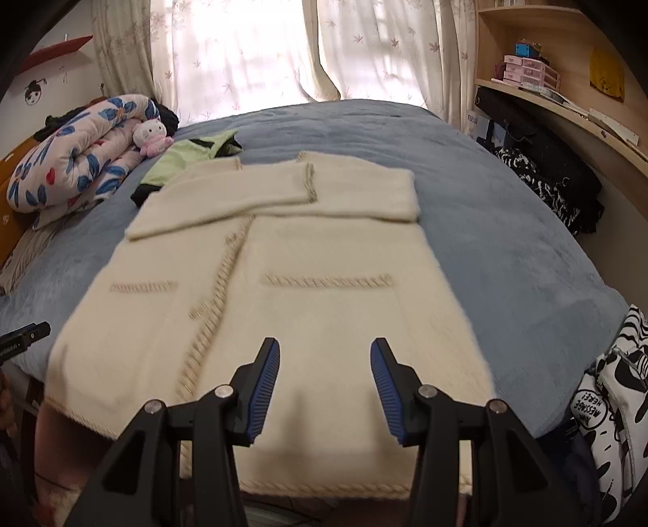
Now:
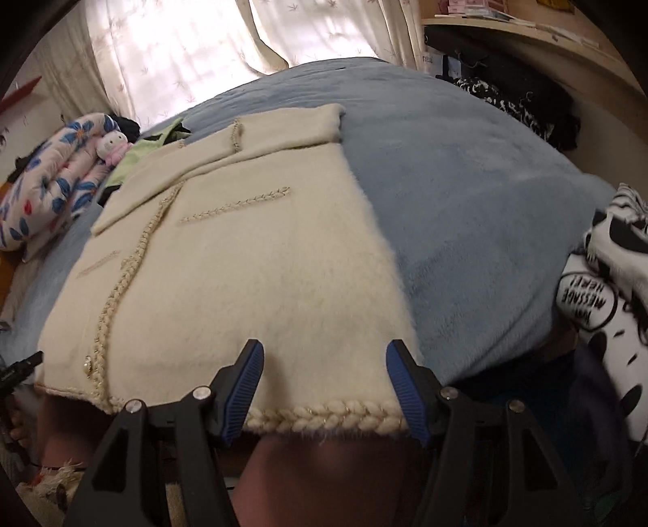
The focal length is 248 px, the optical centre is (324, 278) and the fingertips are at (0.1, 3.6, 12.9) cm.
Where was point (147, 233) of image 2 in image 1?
[223, 279]
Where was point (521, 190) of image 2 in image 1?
[565, 318]
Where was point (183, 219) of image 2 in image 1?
[270, 277]
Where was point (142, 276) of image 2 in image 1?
[228, 339]
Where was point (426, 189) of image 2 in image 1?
[501, 306]
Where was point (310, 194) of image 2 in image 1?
[412, 291]
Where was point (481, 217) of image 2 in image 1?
[540, 343]
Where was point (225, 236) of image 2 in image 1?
[336, 322]
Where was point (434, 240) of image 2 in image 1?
[514, 365]
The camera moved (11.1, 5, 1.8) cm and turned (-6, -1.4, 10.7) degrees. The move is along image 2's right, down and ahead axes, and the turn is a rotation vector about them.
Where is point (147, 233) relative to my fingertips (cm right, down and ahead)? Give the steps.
In image 1: (223, 279)
Lens distortion: too large to triangulate
Estimated depth ~ 24.6 cm
Right of the camera ~ -21.9 cm
Down from the camera ~ -5.6 cm
From the fingertips = (right, down, depth) - fingertips = (-21.9, -5.6, 24.6) - (0.1, 3.6, 12.9) = (-22.0, -9.2, 11.7) cm
Would closing now pinch that exact spot? no
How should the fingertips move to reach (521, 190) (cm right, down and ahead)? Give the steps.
In image 1: (565, 318)
Lens distortion: too large to triangulate
Estimated depth ~ 15.3 cm
Right of the camera ~ 17.0 cm
Down from the camera ~ -7.6 cm
From the fingertips = (right, down, depth) - fingertips = (17.0, -7.6, 15.3) - (0.1, 3.6, 12.9) = (16.9, -11.2, 2.4) cm
Would closing now pinch that exact spot? no
